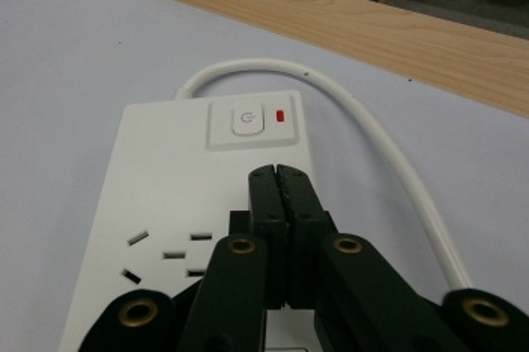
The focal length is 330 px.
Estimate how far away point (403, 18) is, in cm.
24.5
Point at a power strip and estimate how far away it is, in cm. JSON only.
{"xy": [193, 143], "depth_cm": 13.8}
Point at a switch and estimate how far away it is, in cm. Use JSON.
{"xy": [248, 109], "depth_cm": 14.2}
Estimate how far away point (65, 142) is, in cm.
18.3
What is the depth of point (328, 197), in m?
0.14
